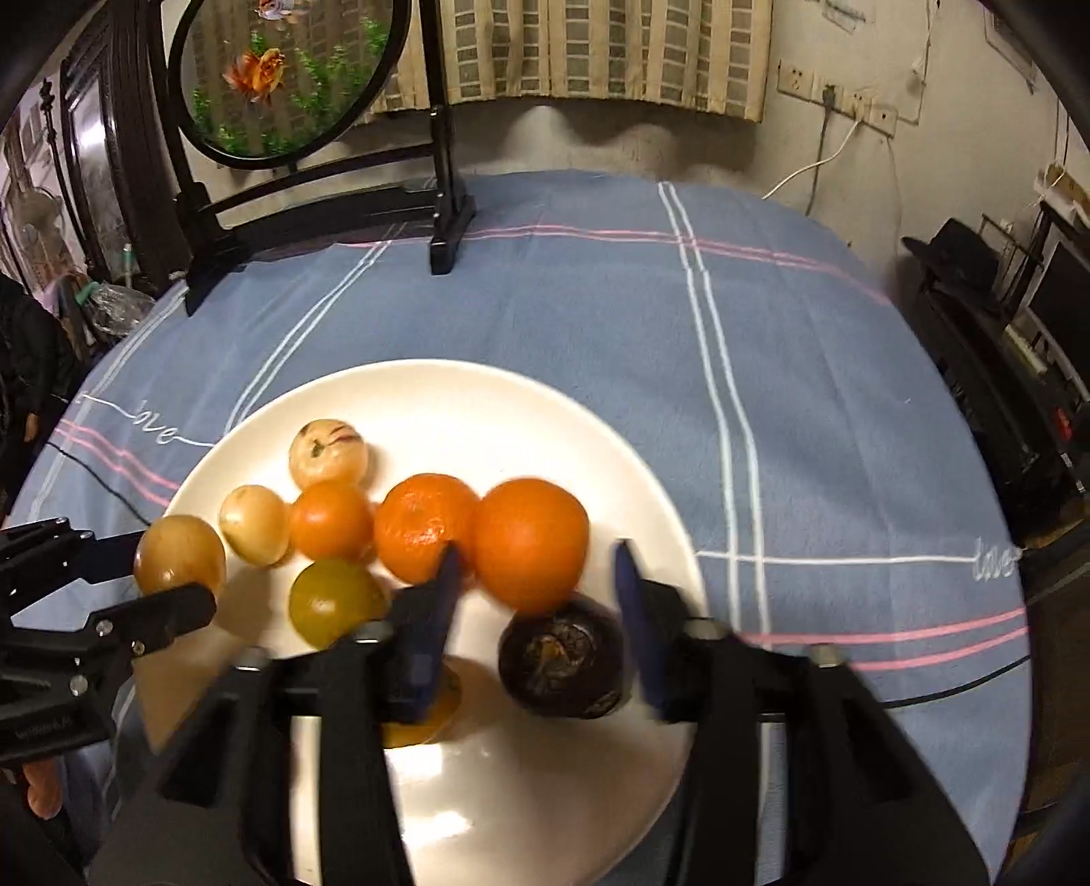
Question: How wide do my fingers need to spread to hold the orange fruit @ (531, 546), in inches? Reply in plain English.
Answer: A grasp on the orange fruit @ (531, 546) requires a jaw opening of about 1.5in.

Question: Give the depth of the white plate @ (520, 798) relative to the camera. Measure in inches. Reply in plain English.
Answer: In this image, the depth of the white plate @ (520, 798) is roughly 4.3in.

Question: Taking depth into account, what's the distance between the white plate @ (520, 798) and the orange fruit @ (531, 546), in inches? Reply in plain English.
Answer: Between the white plate @ (520, 798) and the orange fruit @ (531, 546), the distance is 3.8in.

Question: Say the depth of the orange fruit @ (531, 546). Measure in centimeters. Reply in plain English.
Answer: The z-distance from the camera to the orange fruit @ (531, 546) is 13.1cm.

